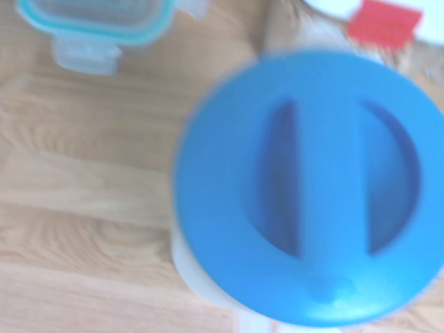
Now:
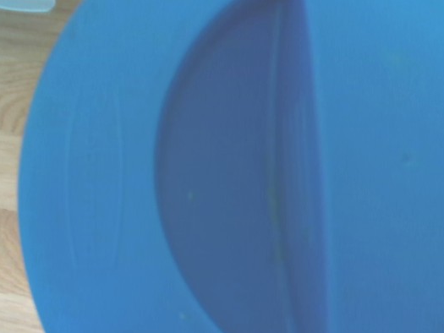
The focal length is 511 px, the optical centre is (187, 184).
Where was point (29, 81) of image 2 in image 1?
[85, 120]
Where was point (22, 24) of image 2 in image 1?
[80, 78]
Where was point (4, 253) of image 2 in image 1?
[68, 244]
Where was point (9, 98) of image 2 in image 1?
[71, 132]
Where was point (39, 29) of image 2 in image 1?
[93, 82]
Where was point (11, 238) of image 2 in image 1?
[73, 233]
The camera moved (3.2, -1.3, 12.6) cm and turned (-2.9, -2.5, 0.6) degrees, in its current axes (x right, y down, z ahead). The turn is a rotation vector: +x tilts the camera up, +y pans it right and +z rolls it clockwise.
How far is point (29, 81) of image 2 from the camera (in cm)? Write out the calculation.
Same point in image 1: (85, 120)
Lens distortion: small
Corrected for the turn = (85, 120) rotated by (2.9, 2.5, -0.6) degrees = (107, 95)
Shift in x = 107 - 29 = 78 px
Pixels from centre = 107 - 187 = -80 px
Depth = (focal length × move right - pixels from centre × move ahead) / shift = (511 × 3.2 - (-80) × 12.6) / 78 = (1635.2 - (-1008)) / 78 = 2643.2 / 78 = 33.9 cm
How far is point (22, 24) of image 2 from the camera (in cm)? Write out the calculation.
Same point in image 1: (80, 78)
Lens distortion: small
Corrected for the turn = (80, 78) rotated by (2.9, 2.5, -0.6) degrees = (101, 53)
Shift in x = 101 - 22 = 79 px
Pixels from centre = 101 - 187 = -86 px
Depth = (focal length × move right - pixels from centre × move ahead) / shift = (511 × 3.2 - (-86) × 12.6) / 79 = (1635.2 - (-1083.6)) / 79 = 2718.8 / 79 = 34.4 cm
